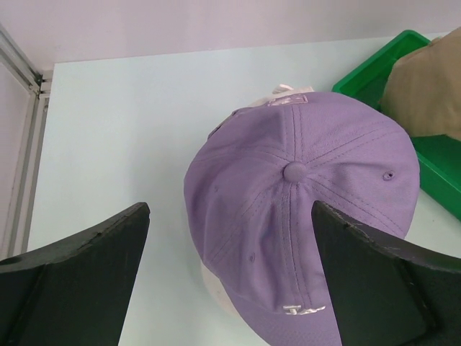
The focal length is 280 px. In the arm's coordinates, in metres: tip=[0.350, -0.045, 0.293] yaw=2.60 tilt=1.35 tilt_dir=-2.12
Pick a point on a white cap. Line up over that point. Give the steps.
White cap: pixel (215, 286)
Spot straight below the gripper: (228, 237)
Offset right in the picture: about -0.016 m
Offset up in the picture: about -0.016 m
Picture right, in the arm's axes = (cos(yaw), sin(yaw)) = (cos(2.60), sin(2.60)) = (-0.857, 0.516)
Picture up, in the arm's axes = (-sin(yaw), cos(yaw)) = (-0.516, -0.857)
Move = offset right * picture right + offset up * picture up = -0.016 * (-0.857, 0.516) + (-0.016) * (-0.516, -0.857) = (0.022, 0.005) m
Goal = tip + move = (0.350, -0.045) + (0.022, 0.005) = (0.372, -0.040) m
Distance to move = sqrt(0.022^2 + 0.005^2) = 0.023 m
Lined up before moving (within 0.02 m)? 0.023 >= 0.02, so no
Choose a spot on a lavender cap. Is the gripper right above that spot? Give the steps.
Lavender cap: pixel (302, 210)
Spot straight below the gripper: (228, 237)
Offset right in the picture: about 0.048 m
Offset up in the picture: about 0.010 m
Picture right, in the arm's axes = (cos(yaw), sin(yaw)) = (cos(2.60), sin(2.60)) = (-0.857, 0.516)
Picture up, in the arm's axes = (-sin(yaw), cos(yaw)) = (-0.516, -0.857)
Move = offset right * picture right + offset up * picture up = 0.048 * (-0.857, 0.516) + 0.010 * (-0.516, -0.857) = (-0.046, 0.016) m
Goal = tip + move = (0.350, -0.045) + (-0.046, 0.016) = (0.304, -0.029) m
Distance to move = sqrt((-0.046)^2 + 0.016^2) = 0.049 m
Lined up (within 0.02 m)? 0.049 >= 0.02, so no
